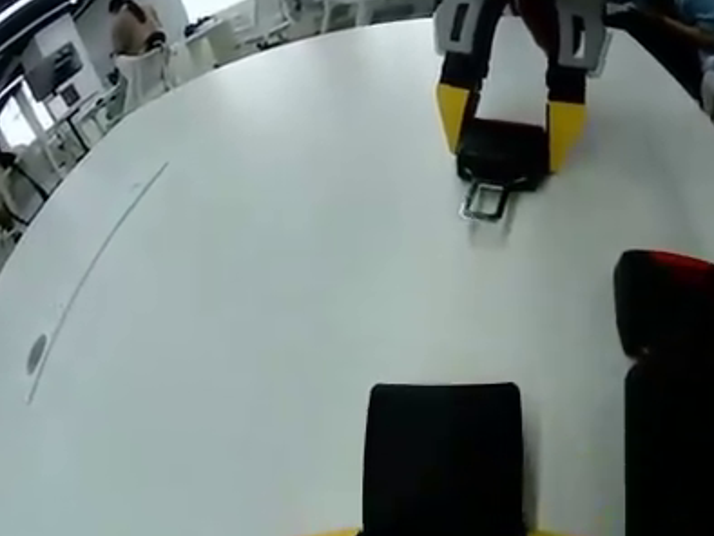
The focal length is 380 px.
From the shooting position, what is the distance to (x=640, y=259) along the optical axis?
0.416 ft

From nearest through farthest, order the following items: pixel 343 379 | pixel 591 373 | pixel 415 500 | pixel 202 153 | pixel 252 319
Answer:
pixel 415 500 → pixel 591 373 → pixel 343 379 → pixel 252 319 → pixel 202 153

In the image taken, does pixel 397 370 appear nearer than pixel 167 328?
Yes

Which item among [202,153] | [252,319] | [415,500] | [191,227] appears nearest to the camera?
[415,500]

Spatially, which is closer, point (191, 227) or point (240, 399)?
point (240, 399)

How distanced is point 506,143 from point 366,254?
10.7cm

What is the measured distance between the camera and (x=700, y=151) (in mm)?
209

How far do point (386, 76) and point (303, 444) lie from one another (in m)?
0.361

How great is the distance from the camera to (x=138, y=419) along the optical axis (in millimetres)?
181

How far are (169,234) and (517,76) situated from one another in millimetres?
338

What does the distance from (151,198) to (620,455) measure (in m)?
0.415

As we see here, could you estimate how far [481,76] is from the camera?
0.216 m

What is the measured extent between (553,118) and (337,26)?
279.1 centimetres

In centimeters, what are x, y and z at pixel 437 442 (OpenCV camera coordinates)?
(2.3, 5.1, 10.2)

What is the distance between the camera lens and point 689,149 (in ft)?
0.696

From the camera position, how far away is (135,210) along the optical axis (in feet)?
1.126

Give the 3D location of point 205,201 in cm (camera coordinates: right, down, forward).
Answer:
(-12.4, -5.8, 29.7)

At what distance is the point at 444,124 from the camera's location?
23.4cm

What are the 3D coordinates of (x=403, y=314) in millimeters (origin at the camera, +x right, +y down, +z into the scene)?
(21, 21, 175)

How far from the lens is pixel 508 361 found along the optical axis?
14.6 centimetres

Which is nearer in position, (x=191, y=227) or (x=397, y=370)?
(x=397, y=370)

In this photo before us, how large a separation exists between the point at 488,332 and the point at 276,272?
0.395 feet

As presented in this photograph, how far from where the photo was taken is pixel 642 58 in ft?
1.134
